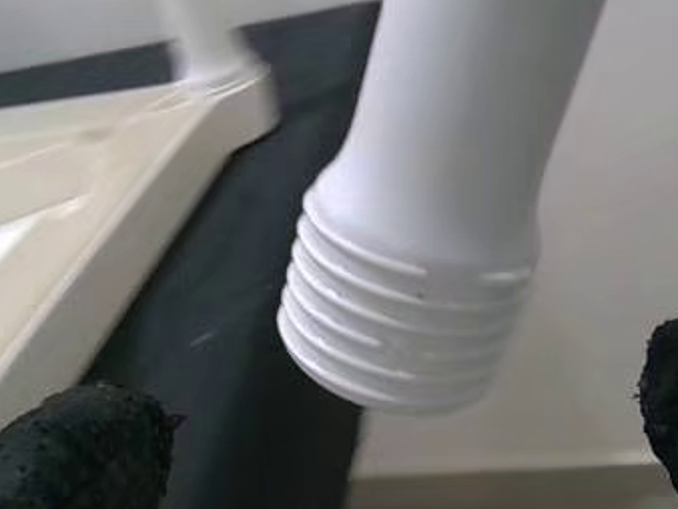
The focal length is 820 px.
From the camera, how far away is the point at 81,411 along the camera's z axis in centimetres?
8.4

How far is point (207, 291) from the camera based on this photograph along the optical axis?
384 millimetres

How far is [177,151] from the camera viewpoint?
17.96 inches

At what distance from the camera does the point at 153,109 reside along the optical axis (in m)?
0.50

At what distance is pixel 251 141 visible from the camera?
51.7 cm

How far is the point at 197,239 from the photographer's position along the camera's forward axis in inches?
16.85

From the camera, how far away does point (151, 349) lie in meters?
0.35
